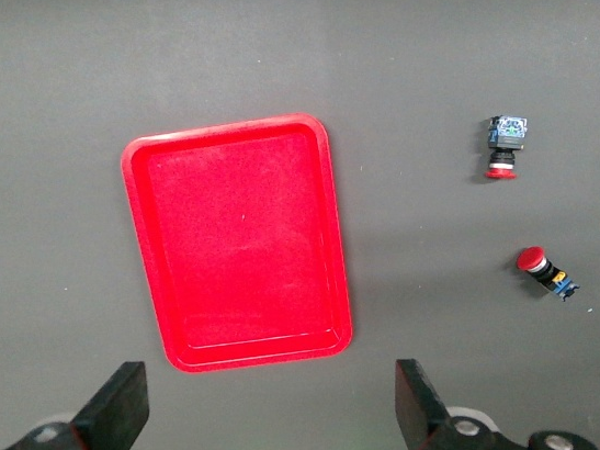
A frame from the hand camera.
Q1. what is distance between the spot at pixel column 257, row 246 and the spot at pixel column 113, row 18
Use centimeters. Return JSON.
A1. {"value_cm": 34.2}

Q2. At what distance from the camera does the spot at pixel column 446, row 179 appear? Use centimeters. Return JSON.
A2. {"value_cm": 57.1}

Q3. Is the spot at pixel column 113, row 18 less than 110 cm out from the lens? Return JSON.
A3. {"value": true}

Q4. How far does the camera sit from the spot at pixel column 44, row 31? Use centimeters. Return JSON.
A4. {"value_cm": 53.1}

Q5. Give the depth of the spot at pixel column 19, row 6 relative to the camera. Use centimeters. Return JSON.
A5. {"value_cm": 52.5}

